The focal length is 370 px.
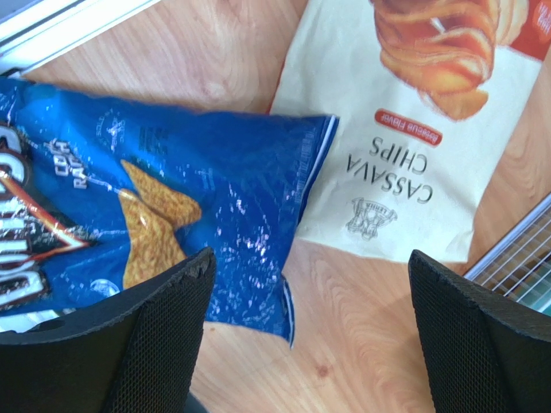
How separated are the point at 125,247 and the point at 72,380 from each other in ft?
0.71

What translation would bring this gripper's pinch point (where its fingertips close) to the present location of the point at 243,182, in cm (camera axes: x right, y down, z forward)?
(-3.4, -3.6, 8.6)

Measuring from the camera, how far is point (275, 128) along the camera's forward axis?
0.24 metres

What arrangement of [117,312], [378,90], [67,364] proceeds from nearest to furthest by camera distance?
1. [67,364]
2. [117,312]
3. [378,90]

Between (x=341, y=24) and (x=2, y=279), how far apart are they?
267 mm

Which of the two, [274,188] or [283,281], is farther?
[283,281]

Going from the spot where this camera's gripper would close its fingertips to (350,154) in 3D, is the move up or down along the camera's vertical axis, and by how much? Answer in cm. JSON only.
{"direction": "up", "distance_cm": 5.4}

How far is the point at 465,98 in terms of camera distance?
221 millimetres

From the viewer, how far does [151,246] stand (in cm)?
27.1

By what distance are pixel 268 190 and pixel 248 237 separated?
0.03m

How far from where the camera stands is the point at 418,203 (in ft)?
0.77

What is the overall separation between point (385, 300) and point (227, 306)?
170 millimetres

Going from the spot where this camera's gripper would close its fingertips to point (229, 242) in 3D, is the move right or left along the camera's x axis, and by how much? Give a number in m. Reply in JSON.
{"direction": "left", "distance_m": 0.043}

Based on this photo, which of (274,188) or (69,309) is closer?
(274,188)

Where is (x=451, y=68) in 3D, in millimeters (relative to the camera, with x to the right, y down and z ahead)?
(106, -84, 216)

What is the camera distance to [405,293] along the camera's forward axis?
35.3 centimetres

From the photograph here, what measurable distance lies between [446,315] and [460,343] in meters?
0.01

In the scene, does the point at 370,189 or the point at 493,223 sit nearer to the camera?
the point at 370,189

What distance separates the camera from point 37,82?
0.883ft

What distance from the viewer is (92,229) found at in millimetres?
261

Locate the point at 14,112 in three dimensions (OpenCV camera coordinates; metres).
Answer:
(-0.156, -0.056, 0.239)

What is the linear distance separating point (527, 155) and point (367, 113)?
0.649 feet

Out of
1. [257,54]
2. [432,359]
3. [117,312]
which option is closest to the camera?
[117,312]

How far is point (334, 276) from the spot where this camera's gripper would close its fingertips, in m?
0.20

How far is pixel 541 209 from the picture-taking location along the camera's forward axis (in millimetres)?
333

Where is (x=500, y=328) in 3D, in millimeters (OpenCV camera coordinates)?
(47, 26, 74)

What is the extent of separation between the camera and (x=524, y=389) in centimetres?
6.4
